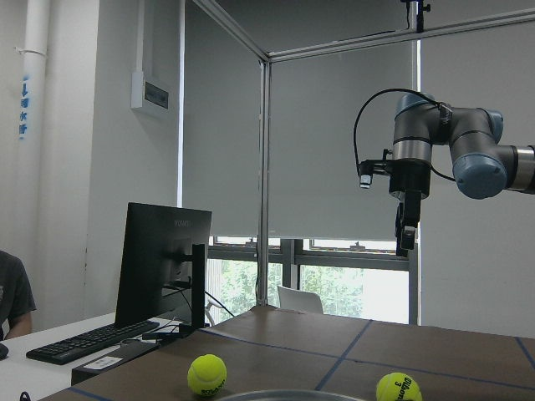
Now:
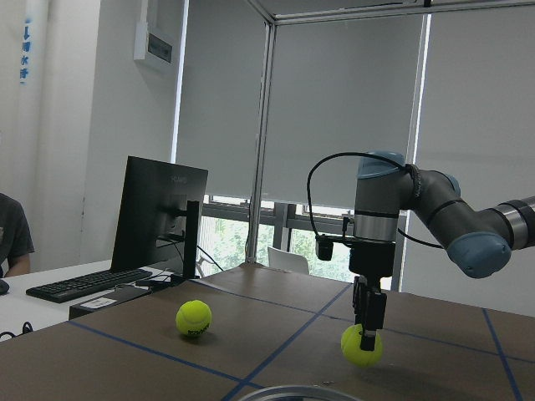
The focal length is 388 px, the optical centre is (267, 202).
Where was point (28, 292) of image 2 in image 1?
[28, 355]
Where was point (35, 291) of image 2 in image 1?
[36, 354]
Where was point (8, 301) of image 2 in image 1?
[7, 366]
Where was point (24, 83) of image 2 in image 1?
[23, 138]
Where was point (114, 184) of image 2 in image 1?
[116, 232]
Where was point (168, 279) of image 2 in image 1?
[176, 329]
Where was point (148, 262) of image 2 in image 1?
[154, 313]
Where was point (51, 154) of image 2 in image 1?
[52, 207]
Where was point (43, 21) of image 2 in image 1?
[41, 77]
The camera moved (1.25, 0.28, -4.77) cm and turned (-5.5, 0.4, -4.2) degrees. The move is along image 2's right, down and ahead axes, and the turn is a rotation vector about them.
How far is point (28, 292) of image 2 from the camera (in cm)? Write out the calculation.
Match in image 1: (28, 355)
Lens distortion: small
With the camera's turn undone = (28, 355) rotated by (5.5, -0.4, 4.2) degrees = (23, 297)
Shift in x = 23 − 28 = -5 px, too small to triangulate
Depth ≈ 118.4 cm
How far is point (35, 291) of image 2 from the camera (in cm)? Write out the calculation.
Match in image 1: (36, 354)
Lens distortion: small
With the camera's turn undone = (36, 354) rotated by (5.5, -0.4, 4.2) degrees = (30, 296)
Shift in x = 30 − 35 = -5 px, too small to triangulate
Depth ≈ 118.0 cm
